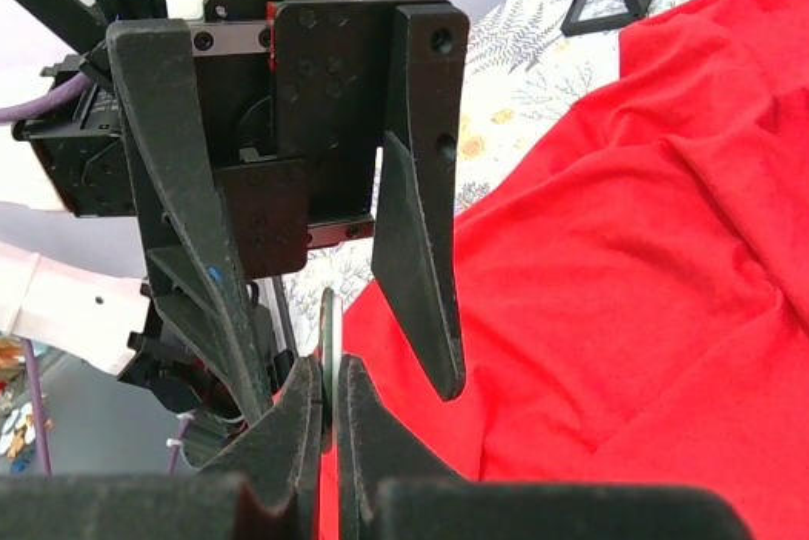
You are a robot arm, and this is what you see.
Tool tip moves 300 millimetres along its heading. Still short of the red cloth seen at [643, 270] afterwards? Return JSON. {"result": false}
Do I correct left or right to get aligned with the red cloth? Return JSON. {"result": "right"}
